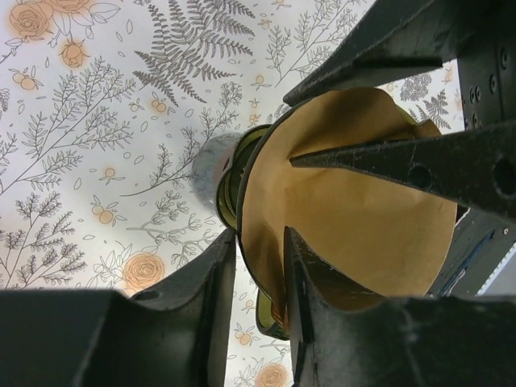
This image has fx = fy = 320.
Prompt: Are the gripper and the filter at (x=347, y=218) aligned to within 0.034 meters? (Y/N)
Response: N

